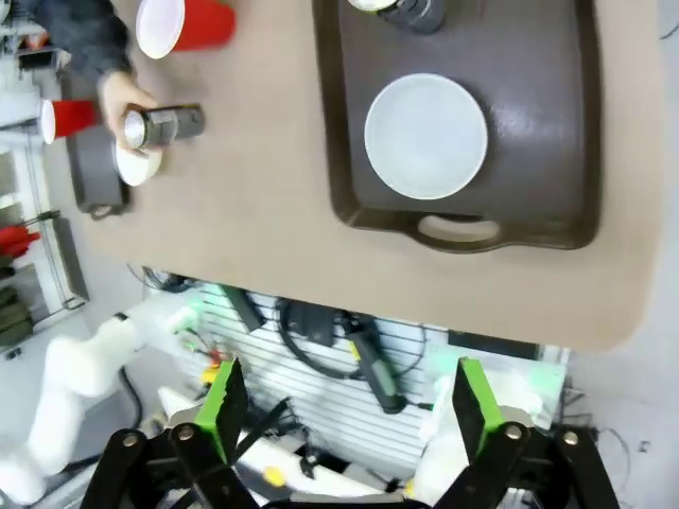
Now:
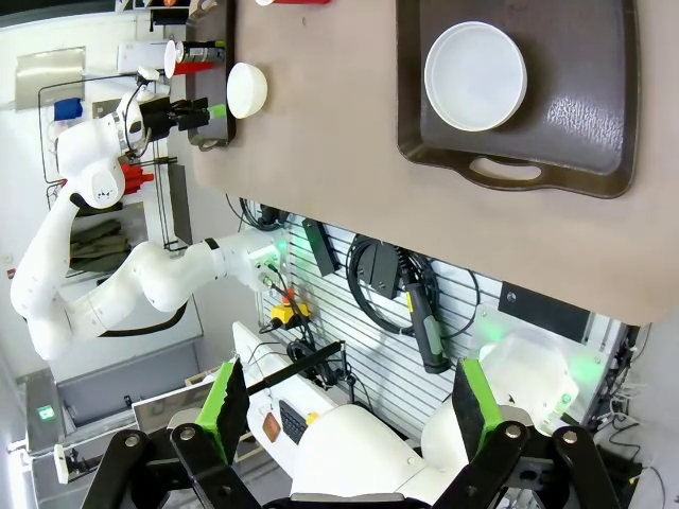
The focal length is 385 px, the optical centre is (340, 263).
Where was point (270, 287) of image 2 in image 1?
[193, 352]
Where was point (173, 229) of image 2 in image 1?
[67, 285]
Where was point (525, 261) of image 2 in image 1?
[488, 313]
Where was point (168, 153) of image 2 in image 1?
[50, 207]
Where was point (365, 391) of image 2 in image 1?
[320, 436]
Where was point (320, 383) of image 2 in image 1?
[271, 436]
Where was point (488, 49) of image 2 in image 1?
[433, 100]
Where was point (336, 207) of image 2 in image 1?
[264, 275]
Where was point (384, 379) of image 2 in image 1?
[337, 422]
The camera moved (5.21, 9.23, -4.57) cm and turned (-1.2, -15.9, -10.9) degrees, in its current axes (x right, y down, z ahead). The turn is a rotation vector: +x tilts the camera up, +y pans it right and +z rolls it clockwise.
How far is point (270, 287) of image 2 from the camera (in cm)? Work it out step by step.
In image 1: (193, 352)
Lens distortion: too large to triangulate
Depth by eye ≈ 108.3 cm
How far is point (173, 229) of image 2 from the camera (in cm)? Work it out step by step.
In image 1: (67, 285)
Lens distortion: too large to triangulate
Depth by eye ≈ 423.1 cm
